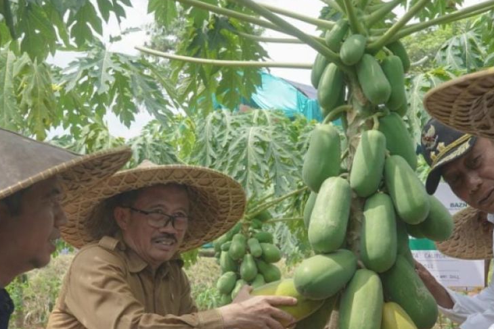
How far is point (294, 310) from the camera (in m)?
2.88
